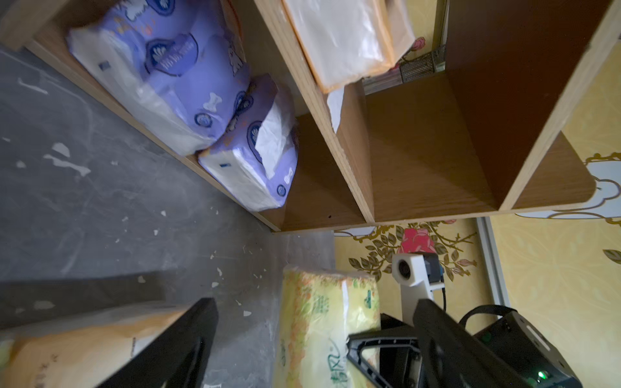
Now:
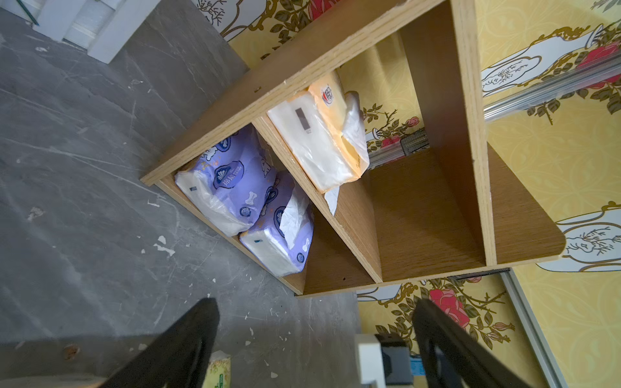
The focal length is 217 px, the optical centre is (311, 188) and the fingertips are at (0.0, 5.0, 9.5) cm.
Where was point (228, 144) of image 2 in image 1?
[170, 5]
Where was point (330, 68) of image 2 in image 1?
out of view
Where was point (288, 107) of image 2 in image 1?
out of view
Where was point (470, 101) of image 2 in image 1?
out of view
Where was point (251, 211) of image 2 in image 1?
[213, 121]
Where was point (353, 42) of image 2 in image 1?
out of view
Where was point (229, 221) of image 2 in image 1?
[177, 131]
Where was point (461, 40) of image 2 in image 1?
out of view
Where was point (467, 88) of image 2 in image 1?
out of view
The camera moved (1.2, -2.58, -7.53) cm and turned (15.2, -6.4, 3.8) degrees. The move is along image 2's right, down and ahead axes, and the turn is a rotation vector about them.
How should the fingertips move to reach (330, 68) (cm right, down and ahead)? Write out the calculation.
Match in image 1: out of view, so can't triangulate
Depth ≈ 14.8 cm
Right of the camera ≈ 1.3 cm
Down from the camera ≈ -7.7 cm
From the fingertips = (right, down, depth) - fingertips = (1.3, -7.7, 14.8) - (0.0, 5.0, 9.5) = (1.3, -12.7, 5.3) cm
Would the fingertips close on that exact spot? no
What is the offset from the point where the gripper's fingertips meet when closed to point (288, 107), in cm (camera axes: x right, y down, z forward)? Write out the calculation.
Match in image 1: out of view, so can't triangulate
Depth ≈ 18.1 cm
Right of the camera ≈ -2.0 cm
Down from the camera ≈ -6.3 cm
From the fingertips = (right, down, depth) - fingertips = (-2.0, -6.3, 18.1) - (0.0, 5.0, 9.5) = (-2.0, -11.3, 8.6) cm
Would the fingertips close on that exact spot? no
